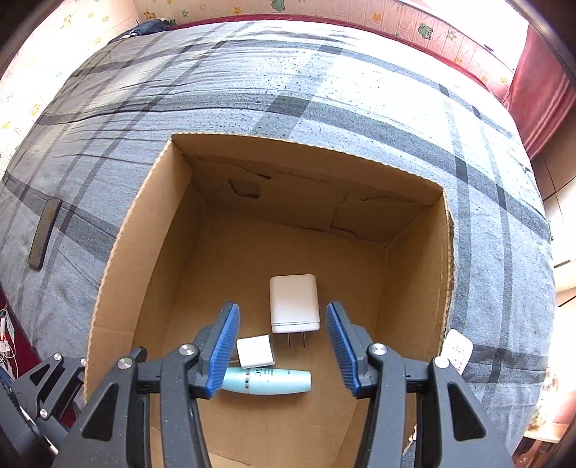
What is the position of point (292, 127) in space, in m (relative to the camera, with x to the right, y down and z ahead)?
(0.013, -0.178, 0.286)

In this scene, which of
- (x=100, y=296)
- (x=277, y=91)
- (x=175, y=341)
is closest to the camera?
(x=100, y=296)

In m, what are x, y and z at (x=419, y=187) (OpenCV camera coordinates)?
(0.096, -0.045, 0.131)

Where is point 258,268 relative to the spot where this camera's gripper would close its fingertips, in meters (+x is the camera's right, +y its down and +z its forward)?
(-0.027, -0.018, 0.095)

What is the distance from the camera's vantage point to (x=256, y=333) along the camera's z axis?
20.4cm

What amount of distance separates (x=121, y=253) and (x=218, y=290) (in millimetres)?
112

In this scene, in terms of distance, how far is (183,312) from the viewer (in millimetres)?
211

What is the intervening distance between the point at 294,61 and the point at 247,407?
60.3cm

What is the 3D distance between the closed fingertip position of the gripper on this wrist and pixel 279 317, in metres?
0.059

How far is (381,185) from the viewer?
0.145m

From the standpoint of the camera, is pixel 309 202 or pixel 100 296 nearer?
pixel 100 296

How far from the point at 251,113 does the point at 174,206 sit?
22.7 centimetres

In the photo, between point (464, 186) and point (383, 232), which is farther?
point (464, 186)

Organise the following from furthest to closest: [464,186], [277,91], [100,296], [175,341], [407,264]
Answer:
[277,91] → [464,186] → [175,341] → [407,264] → [100,296]

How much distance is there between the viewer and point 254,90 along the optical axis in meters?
0.322

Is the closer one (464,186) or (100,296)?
(100,296)

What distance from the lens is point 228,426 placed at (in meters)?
0.172

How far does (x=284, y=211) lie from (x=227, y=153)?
8.3 cm

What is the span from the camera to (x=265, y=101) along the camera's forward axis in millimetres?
309

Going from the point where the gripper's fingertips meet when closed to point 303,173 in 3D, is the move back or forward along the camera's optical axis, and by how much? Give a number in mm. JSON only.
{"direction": "forward", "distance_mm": 29}

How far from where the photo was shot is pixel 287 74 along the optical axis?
1.107ft

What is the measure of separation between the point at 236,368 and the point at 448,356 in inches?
8.86

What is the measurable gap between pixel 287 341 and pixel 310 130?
10.79 inches

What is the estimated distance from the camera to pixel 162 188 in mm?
150

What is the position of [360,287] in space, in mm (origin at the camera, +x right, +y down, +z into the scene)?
(78, 39, 216)

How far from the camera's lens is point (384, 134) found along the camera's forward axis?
285mm

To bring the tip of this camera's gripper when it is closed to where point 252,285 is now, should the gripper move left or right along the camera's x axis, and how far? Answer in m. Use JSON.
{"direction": "left", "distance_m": 0.033}
